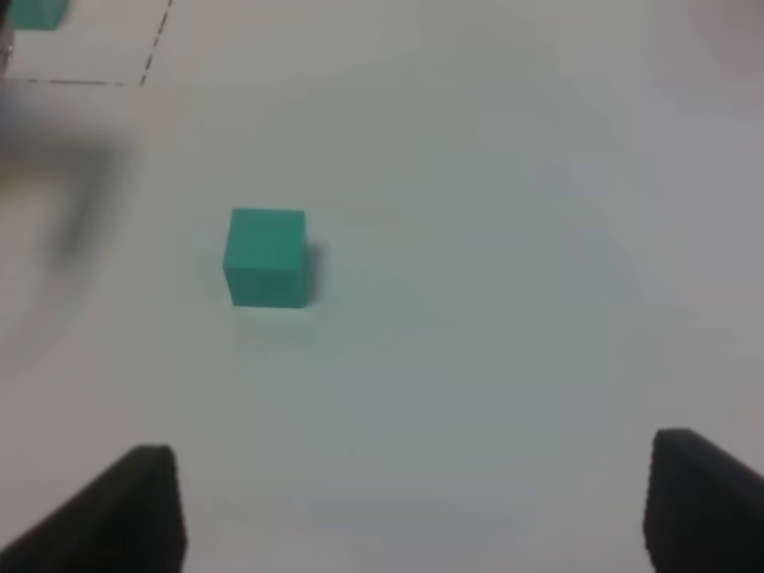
Depth reading at the teal cube near (264, 263)? Roughly is fine.
Answer: It's roughly 37 cm from the lens.
Is the teal cube near (264, 263) found on the right side of the jaws from the camera's view? Answer yes or no.
Answer: no
